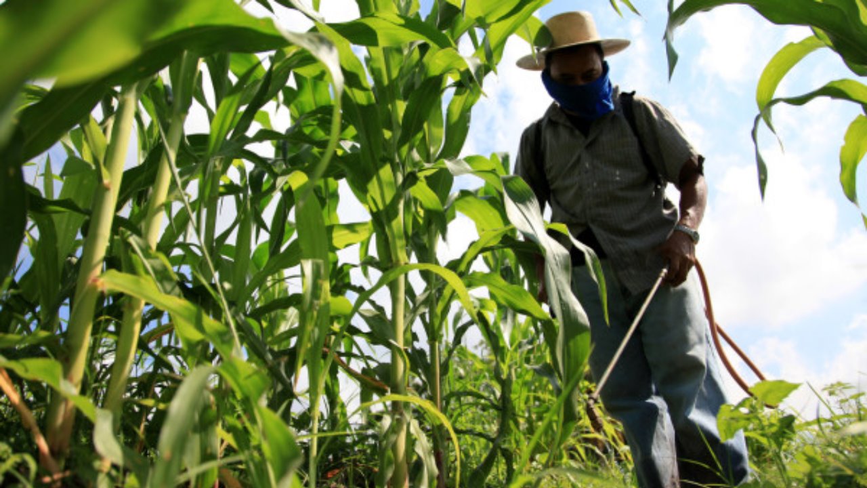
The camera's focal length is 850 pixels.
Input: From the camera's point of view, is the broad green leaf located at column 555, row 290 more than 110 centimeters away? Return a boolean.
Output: True
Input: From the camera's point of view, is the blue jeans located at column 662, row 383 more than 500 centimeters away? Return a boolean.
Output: False
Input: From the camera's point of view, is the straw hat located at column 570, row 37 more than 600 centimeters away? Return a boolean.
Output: False
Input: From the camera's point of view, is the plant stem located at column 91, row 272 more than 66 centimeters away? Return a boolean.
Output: True
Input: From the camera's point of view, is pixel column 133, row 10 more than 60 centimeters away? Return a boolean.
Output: True
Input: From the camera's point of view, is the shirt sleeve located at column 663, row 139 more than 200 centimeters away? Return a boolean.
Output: True
